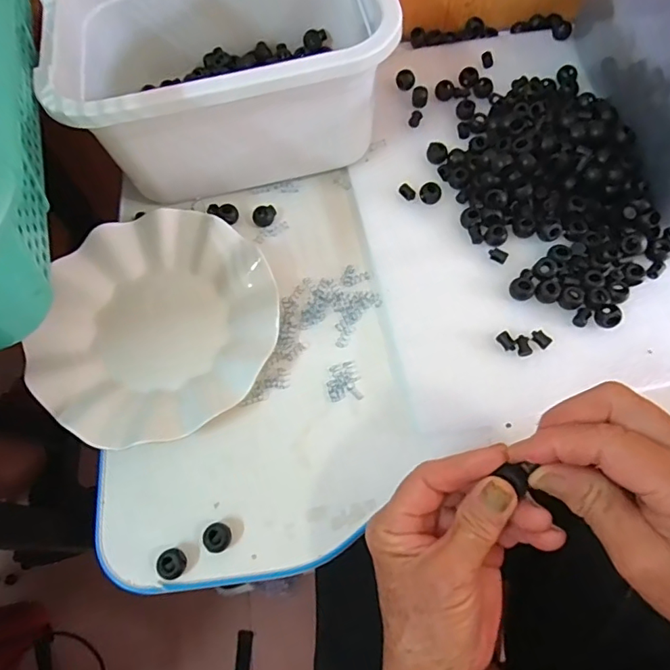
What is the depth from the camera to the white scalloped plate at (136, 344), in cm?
37.0
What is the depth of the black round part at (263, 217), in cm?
42.2
